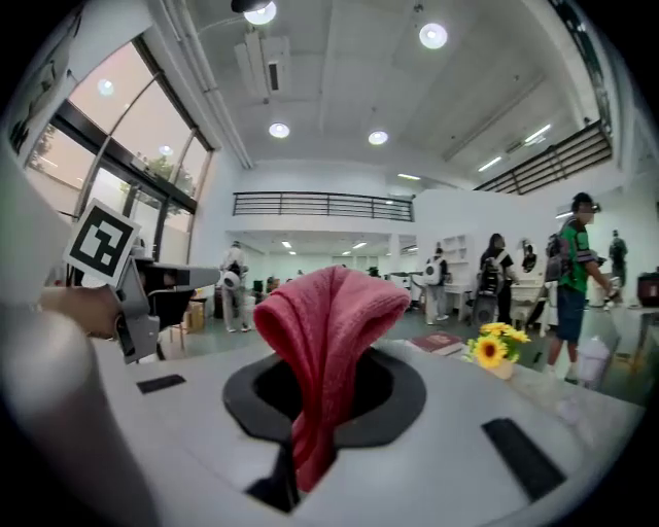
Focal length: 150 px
<question>What is the true 3D distance from the point at (320, 184) to the point at (420, 152)? I need it in m.</question>
<answer>3.91</answer>
<question>What is the true 3D distance from the point at (267, 146) to the point at (350, 172)? I need it in m.</question>
<answer>2.94</answer>
<question>What is the true 3D distance from the point at (200, 241) to the point at (426, 219)? I need it in m.</question>
<answer>5.99</answer>
